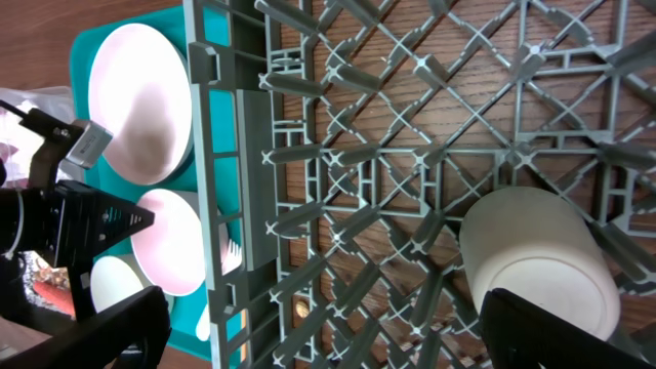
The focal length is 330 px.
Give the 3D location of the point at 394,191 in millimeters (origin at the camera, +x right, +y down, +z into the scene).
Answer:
(56, 7, 271)

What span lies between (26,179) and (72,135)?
0.292 meters

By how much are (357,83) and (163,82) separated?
0.271m

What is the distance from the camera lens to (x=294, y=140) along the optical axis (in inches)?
12.28

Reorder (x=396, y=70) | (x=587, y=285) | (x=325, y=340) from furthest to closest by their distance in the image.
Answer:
(x=325, y=340) > (x=396, y=70) > (x=587, y=285)

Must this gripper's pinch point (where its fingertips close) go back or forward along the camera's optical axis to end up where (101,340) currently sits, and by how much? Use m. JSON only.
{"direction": "back", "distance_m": 0.028}

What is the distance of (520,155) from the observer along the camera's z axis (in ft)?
0.747

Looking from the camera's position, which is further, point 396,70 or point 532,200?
point 396,70

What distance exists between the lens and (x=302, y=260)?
341mm

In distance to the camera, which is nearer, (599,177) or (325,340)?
(599,177)

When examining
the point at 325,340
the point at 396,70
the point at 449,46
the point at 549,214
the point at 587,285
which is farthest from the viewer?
the point at 325,340

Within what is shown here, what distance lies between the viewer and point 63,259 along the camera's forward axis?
0.284 meters

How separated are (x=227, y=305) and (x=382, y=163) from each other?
178 millimetres

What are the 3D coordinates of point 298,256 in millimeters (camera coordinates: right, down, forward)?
(-27, 76, 343)

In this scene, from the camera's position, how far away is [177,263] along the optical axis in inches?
15.06

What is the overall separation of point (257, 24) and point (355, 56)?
92 mm

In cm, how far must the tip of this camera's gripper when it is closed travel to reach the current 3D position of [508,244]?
10.6

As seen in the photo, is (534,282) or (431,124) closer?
(534,282)

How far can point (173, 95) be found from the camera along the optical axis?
1.252ft

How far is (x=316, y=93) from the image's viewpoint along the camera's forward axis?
0.920 ft

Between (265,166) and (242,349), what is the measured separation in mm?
170

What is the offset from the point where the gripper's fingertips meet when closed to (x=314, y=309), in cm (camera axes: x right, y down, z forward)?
(-1.0, 8.5, 22.0)

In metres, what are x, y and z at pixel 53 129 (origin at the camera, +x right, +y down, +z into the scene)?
(-0.243, -0.048, 0.295)

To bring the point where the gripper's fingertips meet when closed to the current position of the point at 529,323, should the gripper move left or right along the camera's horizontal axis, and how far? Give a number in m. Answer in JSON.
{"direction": "right", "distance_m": 0.046}

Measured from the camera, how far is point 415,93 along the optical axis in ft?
0.869

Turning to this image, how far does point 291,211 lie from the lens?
265 mm

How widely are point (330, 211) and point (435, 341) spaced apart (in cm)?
13.8
